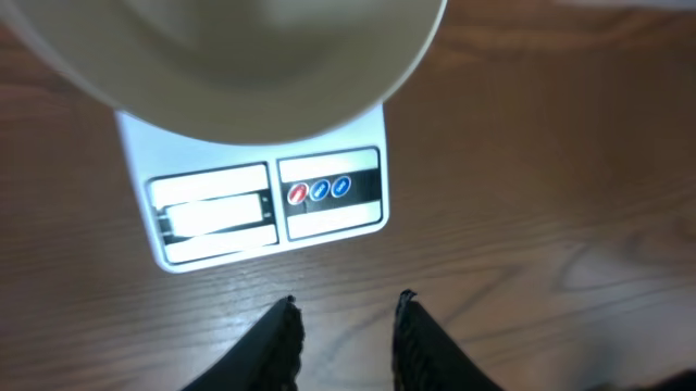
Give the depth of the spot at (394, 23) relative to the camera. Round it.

16 centimeters

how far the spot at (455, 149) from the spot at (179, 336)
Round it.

24 centimeters

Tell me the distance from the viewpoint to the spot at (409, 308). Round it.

9 centimeters

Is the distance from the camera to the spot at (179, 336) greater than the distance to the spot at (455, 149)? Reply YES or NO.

NO

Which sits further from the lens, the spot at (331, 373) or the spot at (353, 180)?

the spot at (331, 373)

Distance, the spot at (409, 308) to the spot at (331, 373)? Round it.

22 centimeters

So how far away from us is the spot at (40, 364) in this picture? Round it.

21 centimeters

